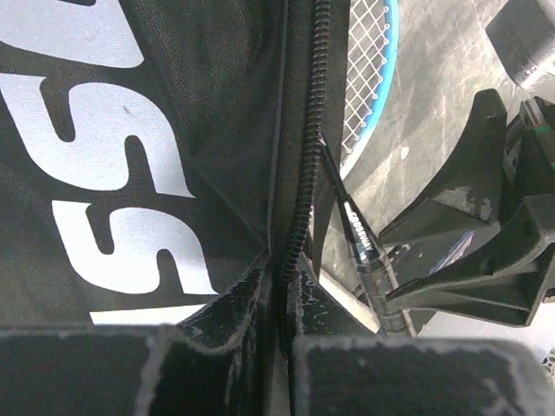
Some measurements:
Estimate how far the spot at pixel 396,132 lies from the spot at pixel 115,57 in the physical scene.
0.208 m

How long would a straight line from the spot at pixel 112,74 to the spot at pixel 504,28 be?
I'd say 0.170 m.

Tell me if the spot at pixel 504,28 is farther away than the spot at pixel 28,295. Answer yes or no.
No.

